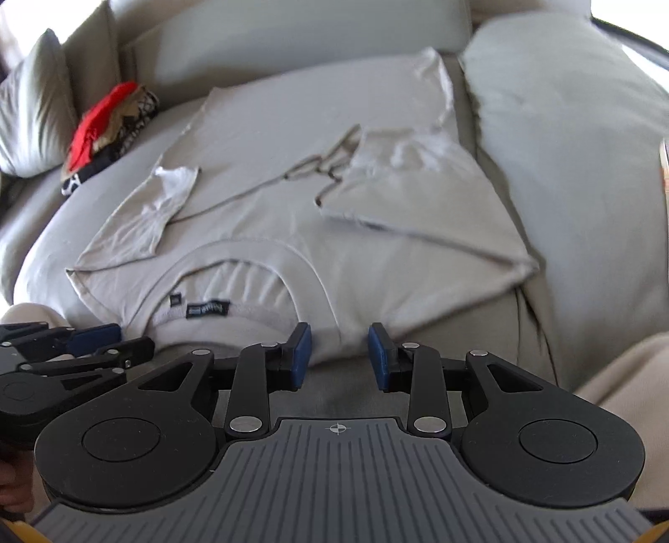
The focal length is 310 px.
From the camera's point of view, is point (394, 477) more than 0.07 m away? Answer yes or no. no
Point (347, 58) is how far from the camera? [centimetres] 51.1 cm
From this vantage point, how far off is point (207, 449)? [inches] 1.9 in
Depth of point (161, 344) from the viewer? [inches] 7.5 in
